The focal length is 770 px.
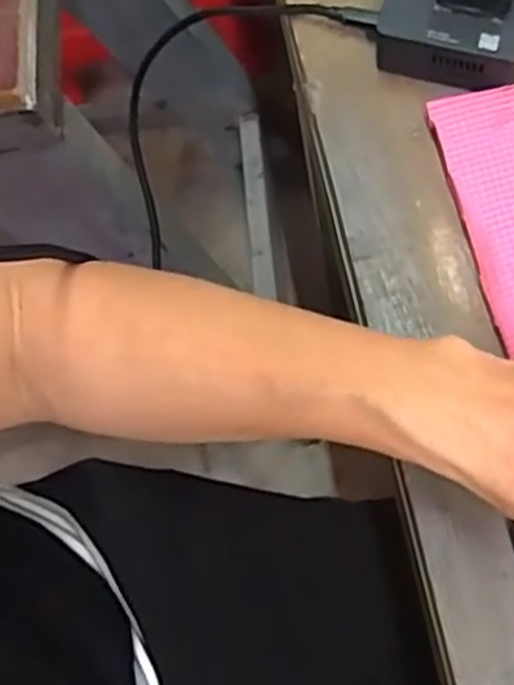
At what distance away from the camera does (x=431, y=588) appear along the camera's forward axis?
1.097 feet

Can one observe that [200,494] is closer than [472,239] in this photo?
No

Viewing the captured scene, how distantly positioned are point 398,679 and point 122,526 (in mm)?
217

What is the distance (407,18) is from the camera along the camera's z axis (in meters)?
0.375

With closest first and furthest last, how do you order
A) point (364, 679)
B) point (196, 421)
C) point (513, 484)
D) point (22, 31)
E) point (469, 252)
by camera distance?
point (513, 484) → point (196, 421) → point (469, 252) → point (22, 31) → point (364, 679)

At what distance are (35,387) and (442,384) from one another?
0.172 metres

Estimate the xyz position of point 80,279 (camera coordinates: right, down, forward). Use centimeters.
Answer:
(-7.1, -2.8, 33.8)

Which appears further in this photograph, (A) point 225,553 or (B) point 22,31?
(A) point 225,553

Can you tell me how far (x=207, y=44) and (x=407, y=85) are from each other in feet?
1.770

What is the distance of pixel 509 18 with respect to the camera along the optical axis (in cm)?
36.5

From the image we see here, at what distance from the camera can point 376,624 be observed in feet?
1.872

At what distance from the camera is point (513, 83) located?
0.377 metres

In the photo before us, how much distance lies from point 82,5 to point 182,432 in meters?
0.630

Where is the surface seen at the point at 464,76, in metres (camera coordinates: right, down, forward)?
(0.109, -0.139, 0.383)

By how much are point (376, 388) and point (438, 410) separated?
2.4cm

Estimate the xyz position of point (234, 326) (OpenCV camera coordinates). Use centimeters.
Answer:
(-0.8, -0.7, 32.0)

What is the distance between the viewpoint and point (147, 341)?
1.052 ft

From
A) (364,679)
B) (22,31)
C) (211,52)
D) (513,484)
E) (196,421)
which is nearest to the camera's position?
(513,484)

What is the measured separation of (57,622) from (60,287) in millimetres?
173

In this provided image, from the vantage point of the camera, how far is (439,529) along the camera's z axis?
0.341 m

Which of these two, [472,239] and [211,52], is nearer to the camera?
[472,239]

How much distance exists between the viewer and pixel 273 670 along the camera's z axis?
1.874 feet

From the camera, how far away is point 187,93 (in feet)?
3.189
